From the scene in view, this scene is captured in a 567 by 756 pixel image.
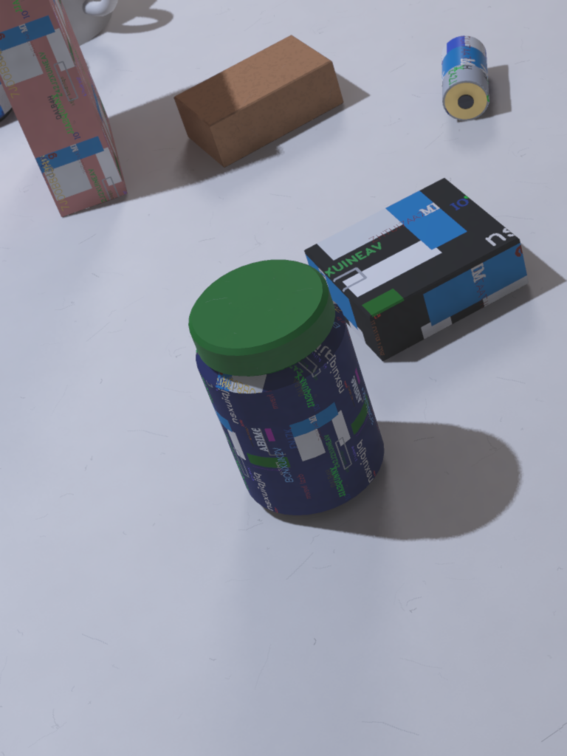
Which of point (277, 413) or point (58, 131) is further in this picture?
point (58, 131)

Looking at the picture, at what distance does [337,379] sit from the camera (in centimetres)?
60.0

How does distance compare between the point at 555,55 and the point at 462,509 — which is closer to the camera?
the point at 462,509

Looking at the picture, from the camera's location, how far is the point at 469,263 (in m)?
0.69

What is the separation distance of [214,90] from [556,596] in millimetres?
421

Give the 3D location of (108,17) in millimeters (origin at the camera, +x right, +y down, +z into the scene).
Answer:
(-124, -255, 1052)

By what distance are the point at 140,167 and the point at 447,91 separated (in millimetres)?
193

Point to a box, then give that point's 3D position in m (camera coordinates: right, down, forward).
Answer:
[418,267], at (0.064, -0.052, 0.702)

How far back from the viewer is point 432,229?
722mm

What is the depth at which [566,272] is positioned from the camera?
28.18 inches

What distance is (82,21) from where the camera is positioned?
102.8 cm

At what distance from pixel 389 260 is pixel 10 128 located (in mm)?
363

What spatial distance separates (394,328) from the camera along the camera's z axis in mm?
695

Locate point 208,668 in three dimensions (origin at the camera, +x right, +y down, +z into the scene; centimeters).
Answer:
(-3.0, 11.6, 59.4)

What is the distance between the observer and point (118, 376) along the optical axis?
749 millimetres

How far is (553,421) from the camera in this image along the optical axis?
25.38 inches

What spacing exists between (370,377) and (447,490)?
87 millimetres

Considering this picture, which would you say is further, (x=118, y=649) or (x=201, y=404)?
(x=201, y=404)
